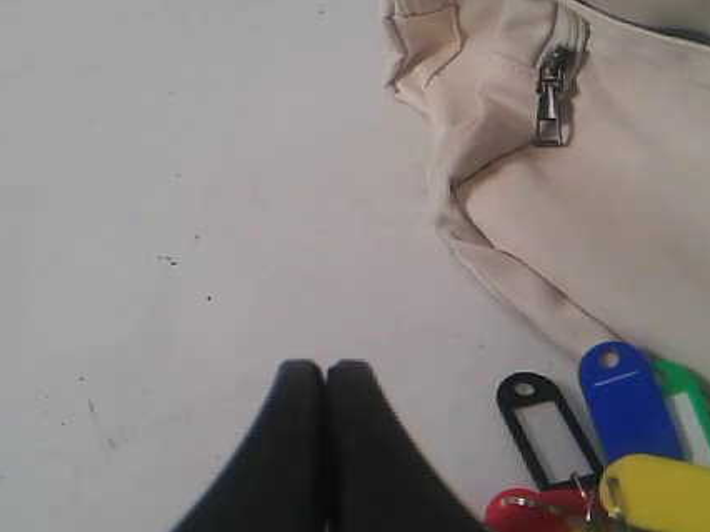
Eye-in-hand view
[request] camera to the key tags at 682,497 distance pls
I need it in meters. Return JSON.
[reply] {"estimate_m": 0.230}
[request] distance camera the spot at pixel 24,44
I need it in meters. Return JSON.
[reply] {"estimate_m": 0.433}
[request] the depth at the spot at pixel 612,110? I need it in meters. Return JSON.
[reply] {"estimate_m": 0.319}
[request] Tell me whether the spot at pixel 189,260 is closer to the camera than the spot at pixel 687,59. Return JSON.
[reply] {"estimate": false}
[request] From this vantage point, how far off is the spot at pixel 682,119? I need it in meters. Return JSON.
[reply] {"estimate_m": 0.295}
[request] Tell me the distance from the camera to the spot at pixel 24,329. I need it in meters. Return JSON.
[reply] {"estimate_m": 0.298}
[request] For this image, is the spot at pixel 432,94 less than 0.15 m away from the camera? Return JSON.
[reply] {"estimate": false}
